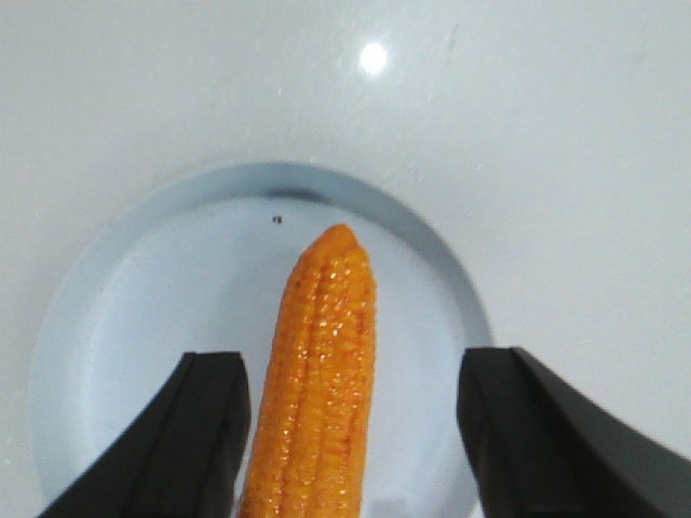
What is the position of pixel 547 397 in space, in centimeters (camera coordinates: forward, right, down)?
(9.1, 3.5, 2.6)

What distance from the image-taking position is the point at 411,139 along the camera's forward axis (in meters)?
0.242

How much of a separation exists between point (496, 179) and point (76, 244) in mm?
186

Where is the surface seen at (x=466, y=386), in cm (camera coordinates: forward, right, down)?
(10.8, 2.5, 2.8)

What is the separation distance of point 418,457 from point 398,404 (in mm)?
23

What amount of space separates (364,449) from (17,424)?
14.4cm

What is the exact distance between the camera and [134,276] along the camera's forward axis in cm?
22.8

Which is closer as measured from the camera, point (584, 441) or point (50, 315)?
point (584, 441)

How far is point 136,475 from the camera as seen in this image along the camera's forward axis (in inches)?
3.01

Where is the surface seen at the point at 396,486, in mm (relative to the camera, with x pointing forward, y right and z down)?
(226, 23, 101)

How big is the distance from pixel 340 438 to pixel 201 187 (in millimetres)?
121

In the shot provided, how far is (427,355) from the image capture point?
232 mm

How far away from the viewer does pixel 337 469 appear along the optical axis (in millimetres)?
186

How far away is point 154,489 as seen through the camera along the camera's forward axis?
74 millimetres

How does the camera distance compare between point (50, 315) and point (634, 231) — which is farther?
point (634, 231)

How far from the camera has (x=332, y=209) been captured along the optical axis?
0.773 feet

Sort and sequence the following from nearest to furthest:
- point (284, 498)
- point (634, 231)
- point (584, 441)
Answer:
point (584, 441) < point (284, 498) < point (634, 231)

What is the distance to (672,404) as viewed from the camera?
0.781 feet

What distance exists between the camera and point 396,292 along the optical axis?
0.234 metres

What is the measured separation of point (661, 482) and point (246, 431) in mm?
74

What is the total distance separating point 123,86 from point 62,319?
0.341 feet

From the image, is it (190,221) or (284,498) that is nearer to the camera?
(284,498)

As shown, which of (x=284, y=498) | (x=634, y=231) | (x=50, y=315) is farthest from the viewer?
(x=634, y=231)
